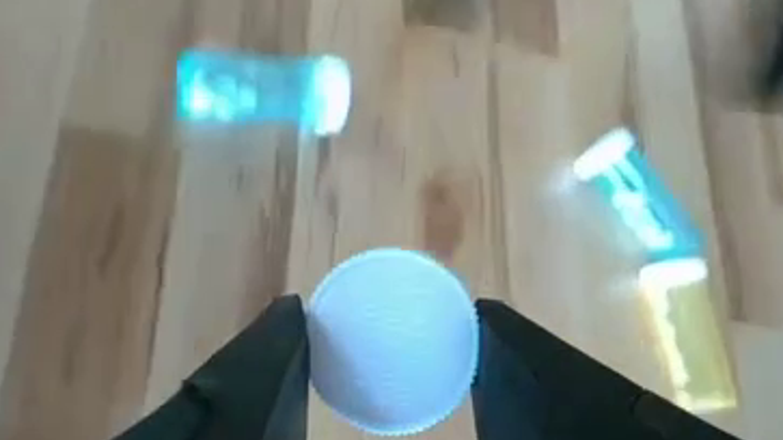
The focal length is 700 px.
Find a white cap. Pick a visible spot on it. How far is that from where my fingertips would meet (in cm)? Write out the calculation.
Where the fingertips would meet: pixel (401, 335), depth ≈ 11.0 cm
White cap: pixel (391, 307), depth ≈ 10.1 cm
Forward = object depth − fingertip depth = 10.1 − 11.0 = -0.9 cm
Right of the fingertips ≈ -0.2 cm
Down from the fingertips ≈ -0.5 cm
Distance = √(forward² + right² + down²) = √((-0.9)² + (-0.2)² + (-0.5)²) = 1.0 cm
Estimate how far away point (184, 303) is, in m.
0.243
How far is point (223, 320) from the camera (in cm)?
24.6
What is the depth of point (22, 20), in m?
0.256
